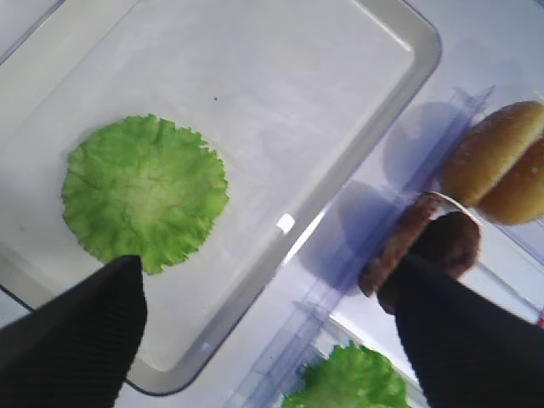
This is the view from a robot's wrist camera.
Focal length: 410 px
Question: What's the lateral misalignment of the lettuce at pixel <144, 189> relative to the jaws in meters?
Answer: left: 0.093 m

Question: Approach-axis distance from fingertips to the lettuce at pixel <144, 189>, please. Measure in meters.
Answer: 0.181 m

